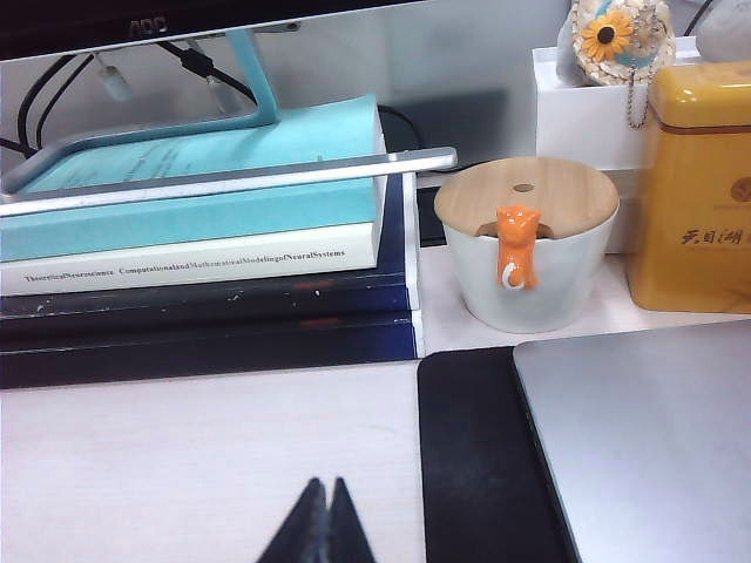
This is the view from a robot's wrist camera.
If the laptop at [647, 435] were in the middle of the frame, which direction, right or left, would the camera turn to put the lidded mug at [527, 242] there instead?
Answer:
Left.
If the gripper ignored the item closer to the image's bottom edge, which of the laptop at [647, 435] or the lidded mug at [527, 242] would it pick?
Answer:
The lidded mug.
Reading the photo as a north-up map, which of the laptop at [647, 435] or the lidded mug at [527, 242] would you reach first when walking in from its southern edge?
Answer:
The laptop.
If the camera panned right, would the lidded mug at [527, 242]'s distance from the centre of the view grow?
Answer:
No.
